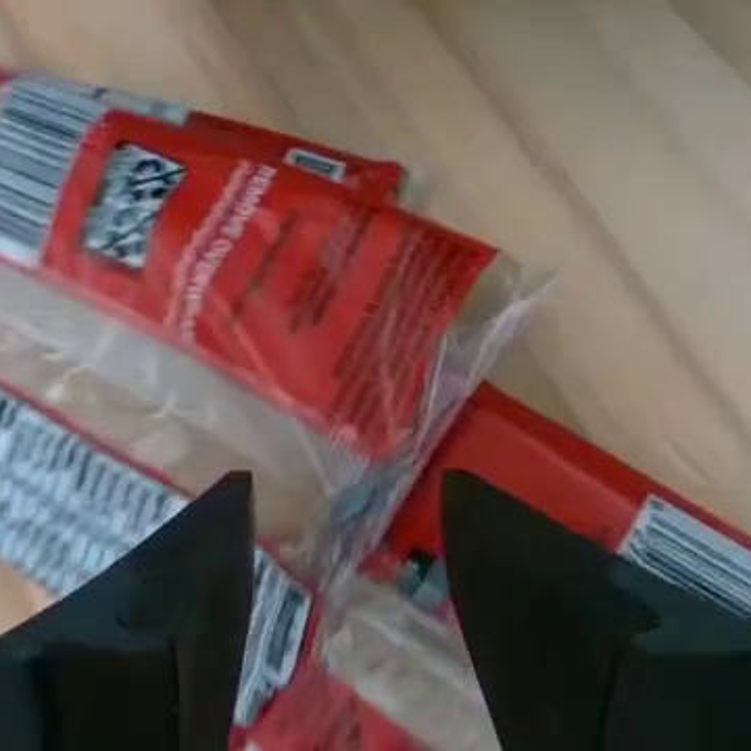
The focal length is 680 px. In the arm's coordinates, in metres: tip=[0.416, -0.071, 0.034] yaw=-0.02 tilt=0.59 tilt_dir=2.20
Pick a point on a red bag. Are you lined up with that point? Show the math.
Red bag: pixel (234, 230)
Spot straight below the gripper: (364, 492)
Gap right in the image ≈ -0.023 m
Gap up in the image ≈ 0.048 m
Image right, in the arm's axes = (cos(yaw), sin(yaw)) = (cos(-0.02), sin(-0.02)) = (1.000, -0.020)
Image up, in the arm's axes = (-sin(yaw), cos(yaw)) = (0.020, 1.000)
Move = gap right * image right + gap up * image up = -0.023 * (1.000, -0.020) + 0.048 * (0.020, 1.000) = (-0.022, 0.048) m
Goal = tip + move = (0.416, -0.071) + (-0.022, 0.048) = (0.394, -0.023) m
Distance to move = sqrt((-0.022)^2 + 0.048^2) = 0.053 m
Lined up (within 0.02 m)? 0.053 >= 0.02, so no
